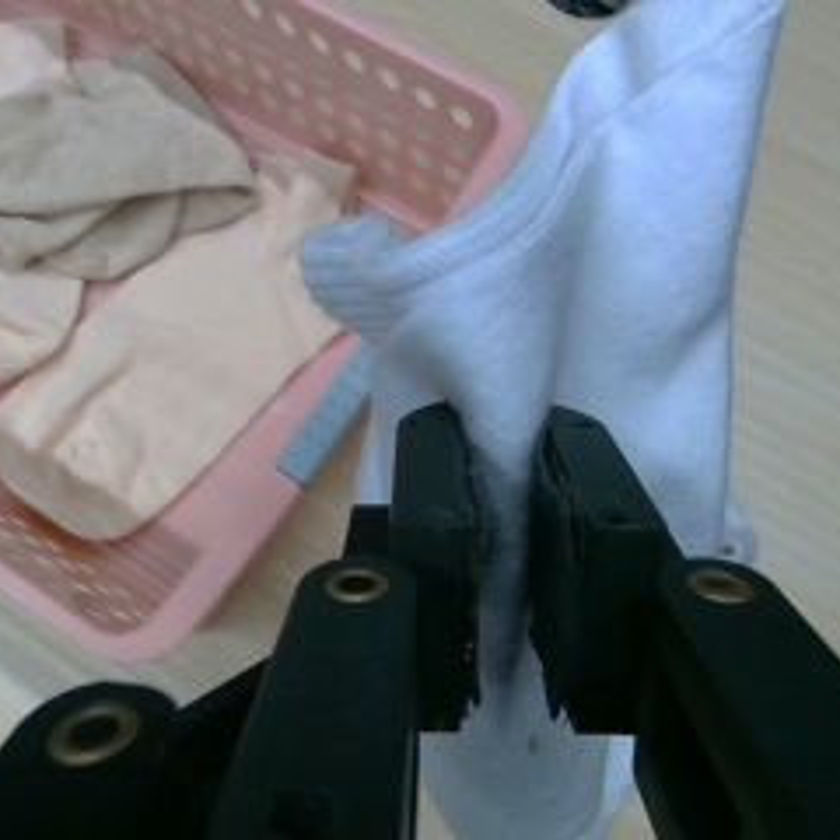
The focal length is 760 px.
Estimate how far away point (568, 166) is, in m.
0.089
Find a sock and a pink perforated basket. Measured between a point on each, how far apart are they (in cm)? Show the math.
Sock: pixel (117, 421), depth: about 29.1 cm
Pink perforated basket: pixel (313, 82), depth: about 29.4 cm
Offset in the image plane: about 15.1 cm
Depth offset = 29.4 - 29.1 = 0.3 cm
Total distance = sqrt(offset in the image plane^2 + depth offset^2) = sqrt(15.1^2 + 0.3^2) = 15.1 cm
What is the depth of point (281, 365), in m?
0.302
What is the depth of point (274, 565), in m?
0.283
